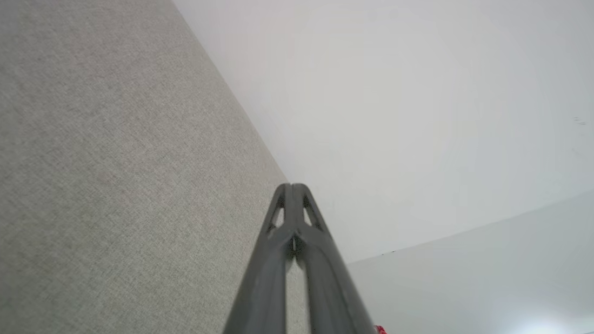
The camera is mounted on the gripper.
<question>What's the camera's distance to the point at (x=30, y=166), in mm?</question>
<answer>The camera is 142 mm from the point at (x=30, y=166).</answer>
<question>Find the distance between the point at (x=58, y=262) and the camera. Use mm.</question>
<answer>141 mm, roughly.</answer>
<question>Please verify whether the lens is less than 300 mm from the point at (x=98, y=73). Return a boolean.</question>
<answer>true</answer>
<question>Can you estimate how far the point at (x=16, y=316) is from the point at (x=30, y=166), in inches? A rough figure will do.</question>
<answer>Estimated: 3 in.</answer>
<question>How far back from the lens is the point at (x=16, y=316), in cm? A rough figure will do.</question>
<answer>Depth: 12 cm.</answer>
